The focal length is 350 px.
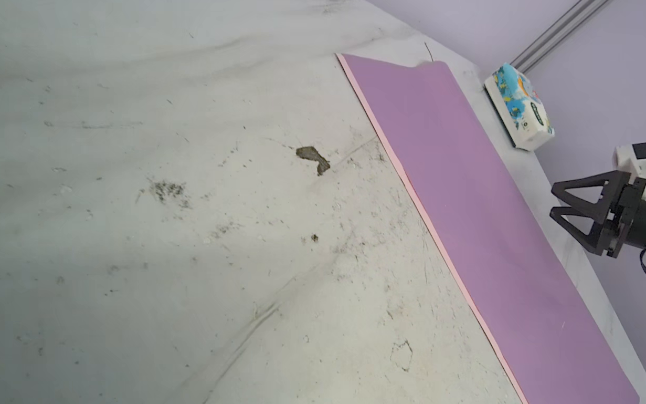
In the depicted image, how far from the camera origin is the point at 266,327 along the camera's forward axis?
220 millimetres

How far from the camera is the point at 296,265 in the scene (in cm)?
25.3

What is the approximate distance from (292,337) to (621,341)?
0.61m

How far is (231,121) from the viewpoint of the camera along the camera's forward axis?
28.5cm

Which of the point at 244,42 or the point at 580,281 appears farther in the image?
the point at 580,281

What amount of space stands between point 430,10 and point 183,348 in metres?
0.61

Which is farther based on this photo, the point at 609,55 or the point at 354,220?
the point at 609,55

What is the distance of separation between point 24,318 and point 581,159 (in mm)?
842

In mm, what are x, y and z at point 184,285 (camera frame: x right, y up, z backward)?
(-75, -44, -210)

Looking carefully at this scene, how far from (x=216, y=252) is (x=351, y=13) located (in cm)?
37.3

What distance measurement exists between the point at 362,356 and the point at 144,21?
27.1cm

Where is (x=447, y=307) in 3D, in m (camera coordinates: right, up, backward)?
(0.118, -0.094, -0.315)

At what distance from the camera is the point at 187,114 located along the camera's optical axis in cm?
26.7

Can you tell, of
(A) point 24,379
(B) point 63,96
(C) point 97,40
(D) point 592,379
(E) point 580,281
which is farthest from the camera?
(E) point 580,281

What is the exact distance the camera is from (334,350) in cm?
23.5

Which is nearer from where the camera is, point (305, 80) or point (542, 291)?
point (305, 80)

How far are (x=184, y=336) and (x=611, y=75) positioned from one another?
2.728 feet

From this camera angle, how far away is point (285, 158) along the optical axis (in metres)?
0.30

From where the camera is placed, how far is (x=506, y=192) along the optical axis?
510mm

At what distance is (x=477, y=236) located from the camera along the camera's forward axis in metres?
0.40

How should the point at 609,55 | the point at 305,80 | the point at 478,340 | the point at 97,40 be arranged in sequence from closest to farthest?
the point at 97,40
the point at 478,340
the point at 305,80
the point at 609,55

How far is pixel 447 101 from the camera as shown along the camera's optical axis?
538mm

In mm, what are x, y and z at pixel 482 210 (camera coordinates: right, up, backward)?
(211, -10, -442)
